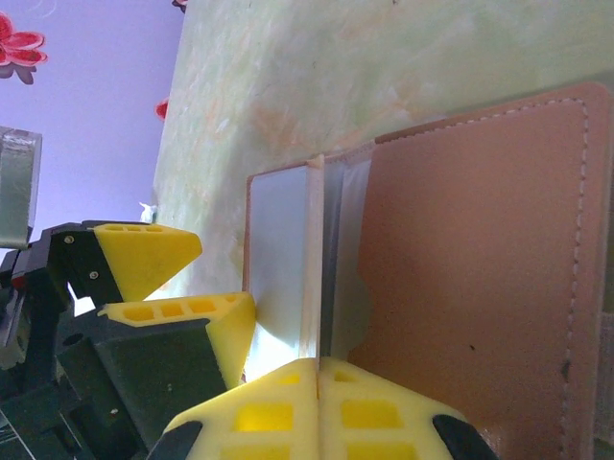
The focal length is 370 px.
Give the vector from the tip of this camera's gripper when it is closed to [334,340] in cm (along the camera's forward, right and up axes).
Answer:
(3.9, 0.7, -0.2)

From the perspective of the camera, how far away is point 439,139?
0.338 ft

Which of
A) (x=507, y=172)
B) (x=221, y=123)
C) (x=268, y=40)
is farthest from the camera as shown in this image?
(x=221, y=123)

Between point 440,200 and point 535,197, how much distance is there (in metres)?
0.024

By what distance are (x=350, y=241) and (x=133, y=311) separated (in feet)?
0.275

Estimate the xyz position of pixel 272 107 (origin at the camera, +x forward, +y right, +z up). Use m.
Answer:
(0.211, -0.021, 0.070)

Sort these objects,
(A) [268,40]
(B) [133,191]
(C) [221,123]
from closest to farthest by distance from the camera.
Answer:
(A) [268,40], (C) [221,123], (B) [133,191]

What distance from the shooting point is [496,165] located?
8.9 centimetres

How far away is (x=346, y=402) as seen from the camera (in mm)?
70

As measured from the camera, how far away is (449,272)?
95 millimetres

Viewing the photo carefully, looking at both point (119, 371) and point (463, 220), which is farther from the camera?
point (119, 371)

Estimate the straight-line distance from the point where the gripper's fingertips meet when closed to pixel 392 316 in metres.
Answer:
0.030

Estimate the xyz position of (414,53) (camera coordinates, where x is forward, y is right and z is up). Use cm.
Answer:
(12.0, 3.4, 5.8)

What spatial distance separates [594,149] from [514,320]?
3.8cm

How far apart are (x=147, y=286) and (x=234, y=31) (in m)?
0.211

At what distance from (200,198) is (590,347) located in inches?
11.33

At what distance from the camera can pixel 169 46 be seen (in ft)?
1.968

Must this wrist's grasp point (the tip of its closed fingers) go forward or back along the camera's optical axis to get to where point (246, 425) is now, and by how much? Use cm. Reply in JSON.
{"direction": "back", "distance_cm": 2.1}

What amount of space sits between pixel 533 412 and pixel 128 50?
674 millimetres

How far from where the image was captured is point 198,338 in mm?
133

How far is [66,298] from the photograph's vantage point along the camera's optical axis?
7.23 inches

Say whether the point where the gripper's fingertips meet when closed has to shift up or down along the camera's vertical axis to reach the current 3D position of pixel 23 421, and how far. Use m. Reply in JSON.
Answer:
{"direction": "down", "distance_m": 0.031}

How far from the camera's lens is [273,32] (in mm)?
228

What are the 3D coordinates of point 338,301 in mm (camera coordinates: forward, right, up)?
(131, 10, -25)

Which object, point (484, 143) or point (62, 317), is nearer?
point (484, 143)

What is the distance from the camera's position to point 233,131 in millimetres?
266

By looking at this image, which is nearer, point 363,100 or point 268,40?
point 363,100
